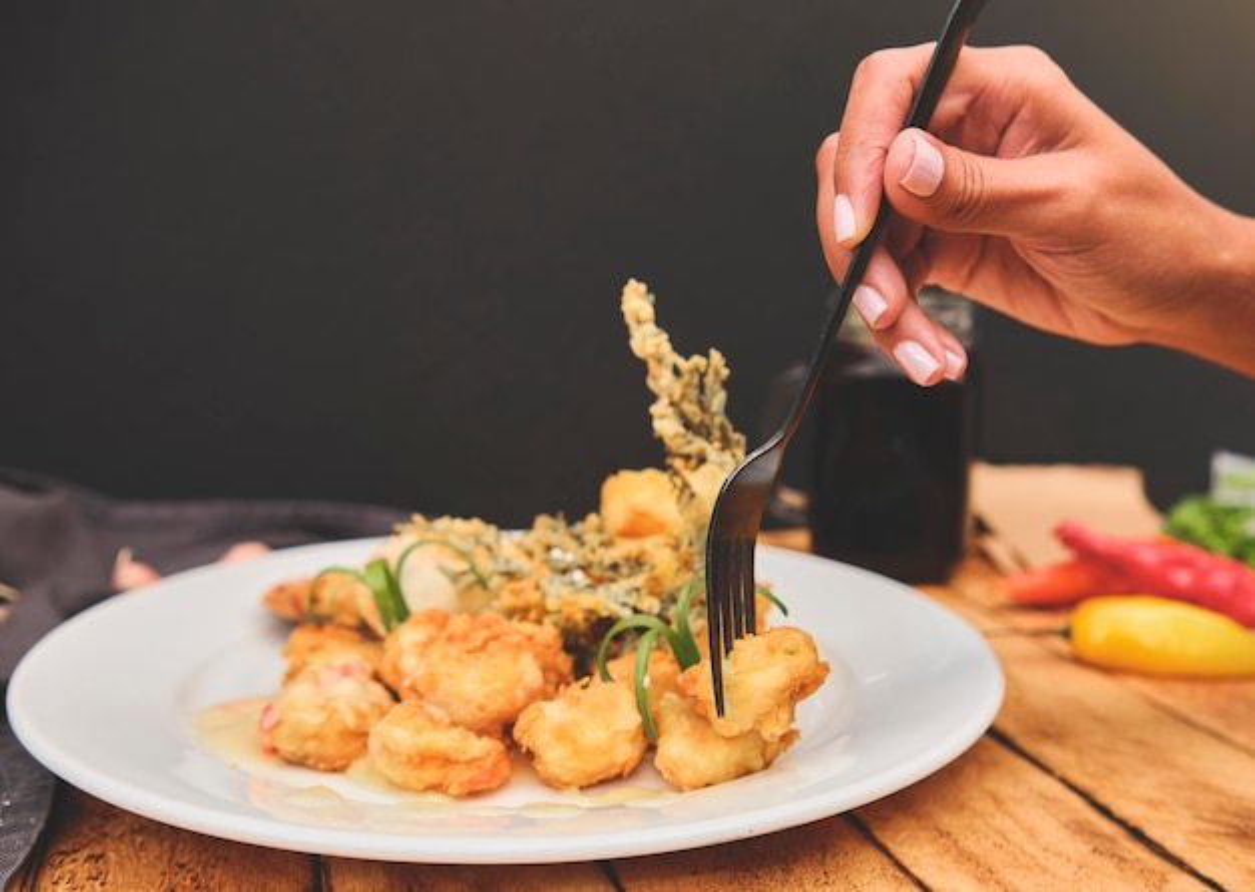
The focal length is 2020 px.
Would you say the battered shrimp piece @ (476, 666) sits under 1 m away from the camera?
Yes.

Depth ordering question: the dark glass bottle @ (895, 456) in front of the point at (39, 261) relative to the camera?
Yes.

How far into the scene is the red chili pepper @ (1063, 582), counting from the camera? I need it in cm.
Looks like 71.4 cm.

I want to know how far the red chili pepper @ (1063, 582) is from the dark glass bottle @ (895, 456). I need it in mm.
approx 74 mm

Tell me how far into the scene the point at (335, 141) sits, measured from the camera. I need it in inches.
36.7 in or so.

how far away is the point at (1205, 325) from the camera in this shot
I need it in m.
Roughly 0.610 m.

